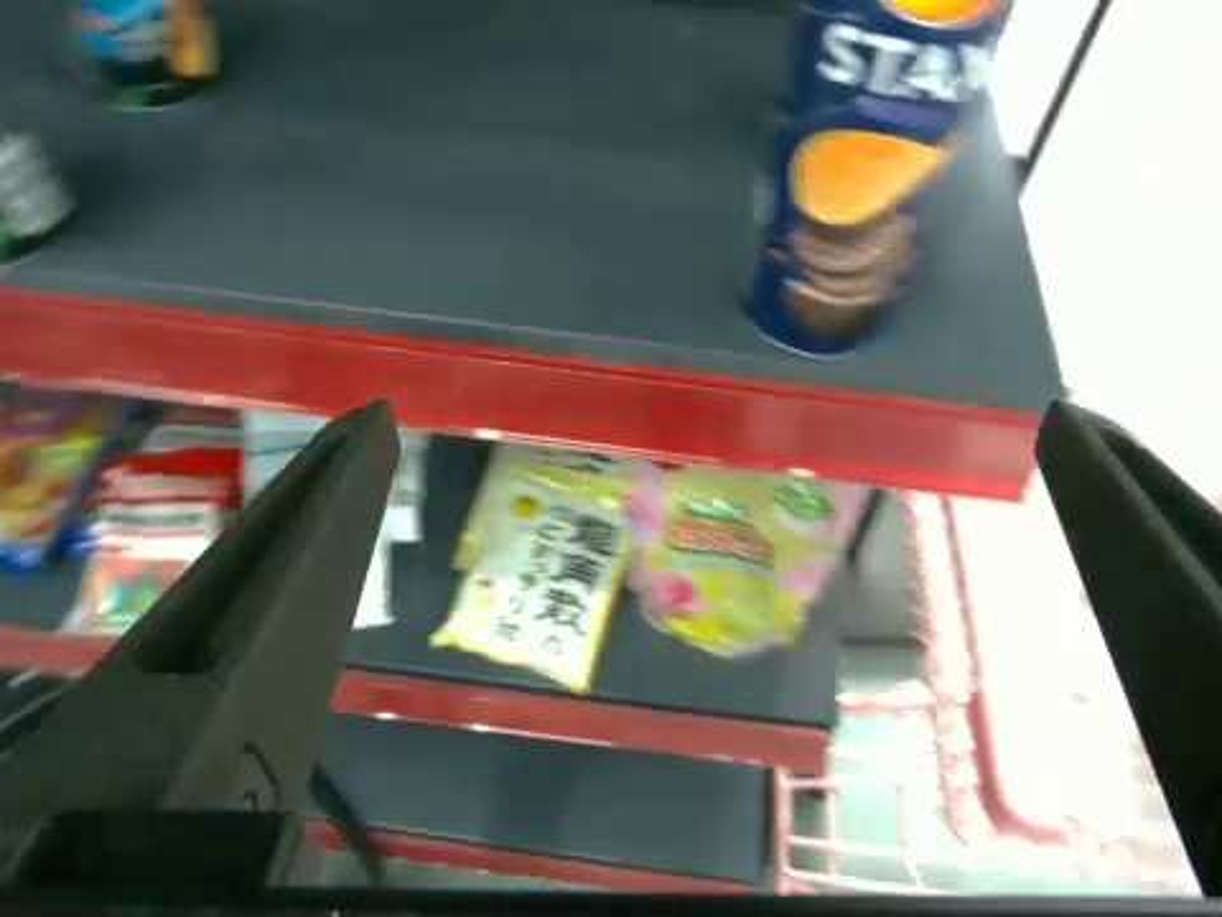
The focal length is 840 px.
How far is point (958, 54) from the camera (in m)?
0.232
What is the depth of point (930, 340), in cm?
34.2
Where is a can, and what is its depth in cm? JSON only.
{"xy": [892, 54], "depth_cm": 23.5}
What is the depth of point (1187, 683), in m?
0.089
